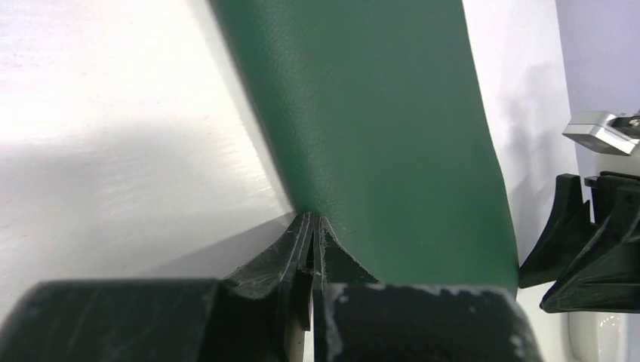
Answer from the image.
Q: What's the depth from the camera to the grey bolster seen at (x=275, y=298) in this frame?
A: Not in frame.
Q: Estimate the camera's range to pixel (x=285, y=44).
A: Around 5.9 inches.
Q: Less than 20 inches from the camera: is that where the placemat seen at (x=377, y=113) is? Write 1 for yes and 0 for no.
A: 1
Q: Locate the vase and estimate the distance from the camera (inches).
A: Not in frame.
